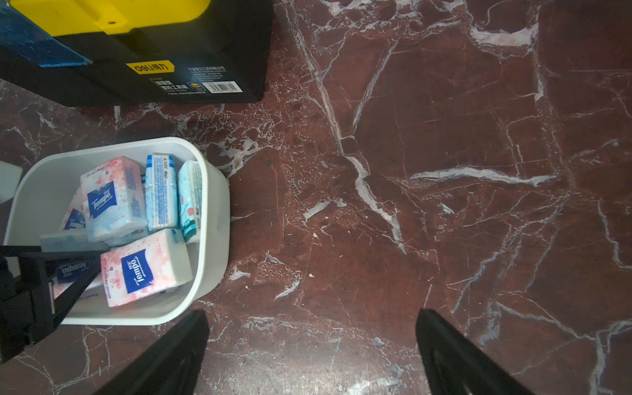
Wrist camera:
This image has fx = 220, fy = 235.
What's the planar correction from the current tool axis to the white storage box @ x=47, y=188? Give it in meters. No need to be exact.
left by 0.33; down by 0.03

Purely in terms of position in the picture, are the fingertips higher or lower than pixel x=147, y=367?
higher

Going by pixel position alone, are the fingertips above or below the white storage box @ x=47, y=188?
below

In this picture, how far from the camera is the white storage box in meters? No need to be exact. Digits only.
0.27

